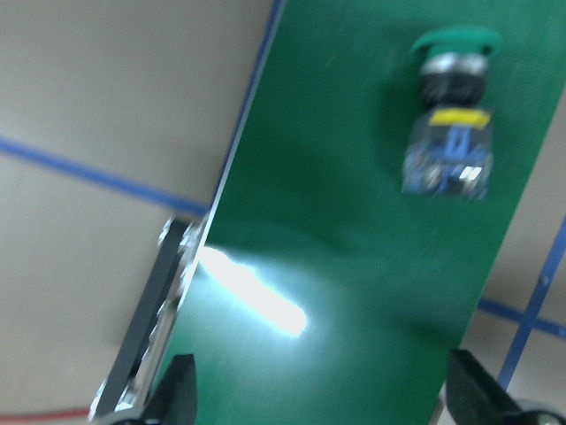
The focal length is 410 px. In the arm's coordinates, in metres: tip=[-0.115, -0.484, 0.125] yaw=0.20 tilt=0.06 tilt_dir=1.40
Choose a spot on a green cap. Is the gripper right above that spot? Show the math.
Green cap: at (478, 40)
Going straight down, the gripper lands at: (307, 317)
Gap right in the picture ~ 0.084 m
Gap up in the picture ~ 0.137 m
Picture right, in the arm's axes = (cos(yaw), sin(yaw)) = (cos(0.20), sin(0.20)) = (0.980, 0.199)
Picture up, in the arm's axes = (-sin(yaw), cos(yaw)) = (-0.199, 0.980)
Move = gap right * picture right + gap up * picture up = 0.084 * (0.980, 0.199) + 0.137 * (-0.199, 0.980) = (0.055, 0.151) m
New position = tip + move = (-0.115, -0.484) + (0.055, 0.151) = (-0.060, -0.333) m
Length of the move = sqrt(0.055**2 + 0.151**2) = 0.161 m
Lined up (within 0.02 m)? 0.161 >= 0.02, so no
